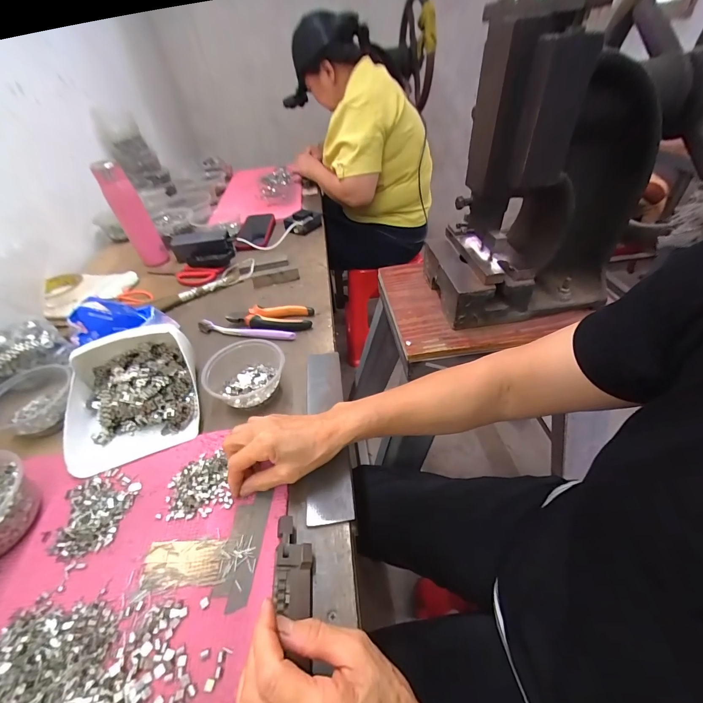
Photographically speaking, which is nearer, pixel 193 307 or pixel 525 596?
pixel 525 596

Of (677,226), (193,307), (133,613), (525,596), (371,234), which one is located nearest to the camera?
(133,613)

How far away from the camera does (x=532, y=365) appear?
1.102 feet

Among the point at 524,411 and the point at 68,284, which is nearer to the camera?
the point at 524,411

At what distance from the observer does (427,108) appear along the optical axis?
4.528 feet

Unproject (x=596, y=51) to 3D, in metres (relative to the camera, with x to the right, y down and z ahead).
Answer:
(0.276, -0.339, 0.368)

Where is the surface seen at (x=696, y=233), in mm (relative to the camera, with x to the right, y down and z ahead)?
(487, -166, 460)

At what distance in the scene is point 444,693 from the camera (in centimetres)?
42.4

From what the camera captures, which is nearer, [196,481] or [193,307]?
[196,481]

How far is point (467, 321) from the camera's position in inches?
22.41

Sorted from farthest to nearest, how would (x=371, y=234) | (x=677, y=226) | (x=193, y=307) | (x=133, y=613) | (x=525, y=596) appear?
(x=371, y=234) → (x=193, y=307) → (x=677, y=226) → (x=525, y=596) → (x=133, y=613)

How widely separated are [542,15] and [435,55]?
1166 millimetres

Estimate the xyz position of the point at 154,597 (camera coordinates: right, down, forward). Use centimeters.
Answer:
(-17.5, 21.8, 28.9)

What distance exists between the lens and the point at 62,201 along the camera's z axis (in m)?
0.780

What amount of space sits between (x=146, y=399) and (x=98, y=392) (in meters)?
0.079

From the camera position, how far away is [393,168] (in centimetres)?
98.4

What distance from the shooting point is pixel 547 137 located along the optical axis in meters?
0.414

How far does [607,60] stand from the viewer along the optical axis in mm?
378

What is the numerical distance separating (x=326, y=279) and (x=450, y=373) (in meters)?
0.381

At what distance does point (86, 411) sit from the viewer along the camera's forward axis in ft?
1.423

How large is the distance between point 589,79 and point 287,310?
1.659 feet

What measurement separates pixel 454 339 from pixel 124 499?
0.506 m

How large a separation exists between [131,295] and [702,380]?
82.5 centimetres
